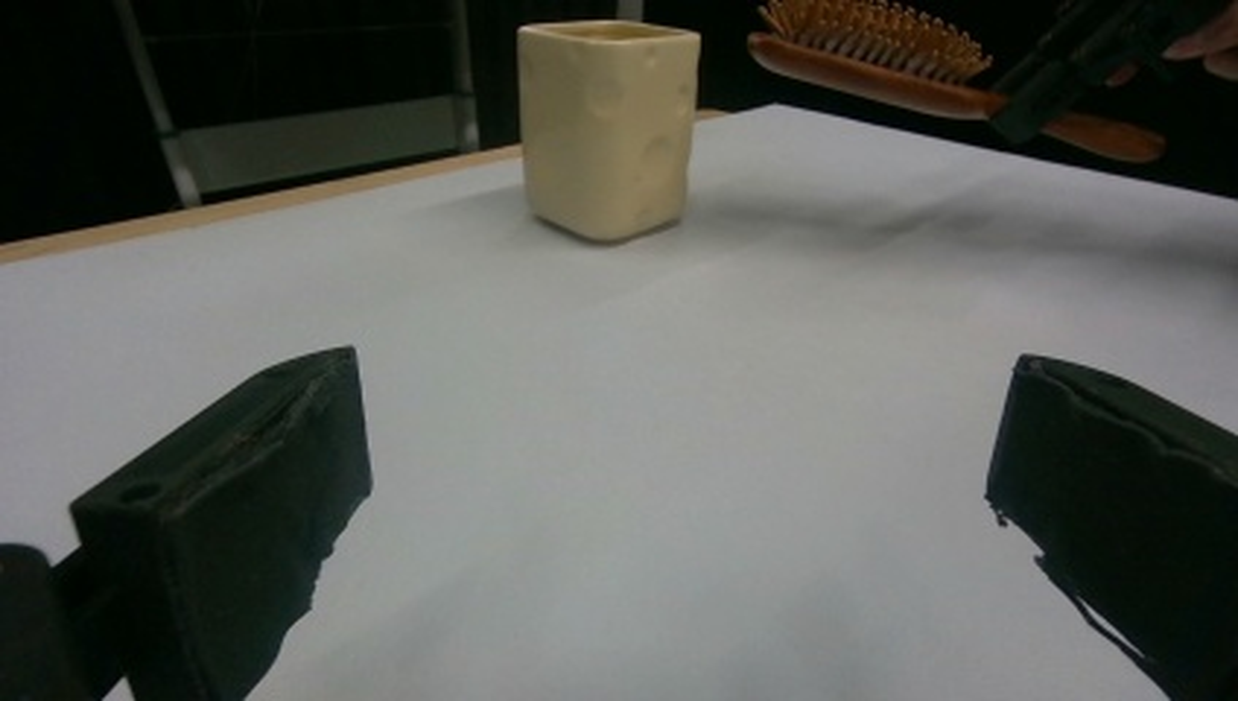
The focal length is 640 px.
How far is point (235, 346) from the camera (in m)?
0.27
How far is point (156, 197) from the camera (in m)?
1.54
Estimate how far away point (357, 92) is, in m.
1.76
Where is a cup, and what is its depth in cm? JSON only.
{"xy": [608, 124], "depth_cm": 33.2}
